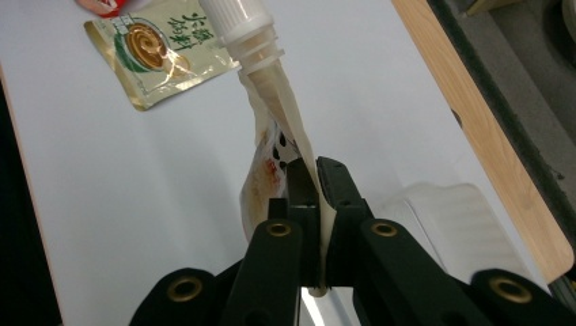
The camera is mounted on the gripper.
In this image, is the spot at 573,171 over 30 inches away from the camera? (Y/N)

Y

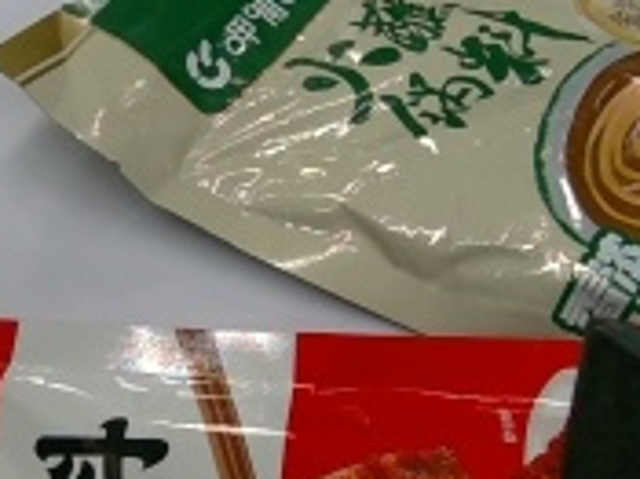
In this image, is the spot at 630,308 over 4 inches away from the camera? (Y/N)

Y

